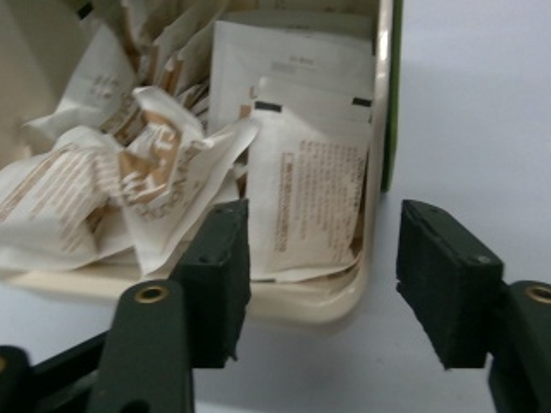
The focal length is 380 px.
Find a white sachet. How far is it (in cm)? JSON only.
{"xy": [26, 226], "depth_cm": 11.7}
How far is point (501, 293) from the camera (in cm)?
7.1
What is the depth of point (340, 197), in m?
0.130
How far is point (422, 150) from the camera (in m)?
0.206
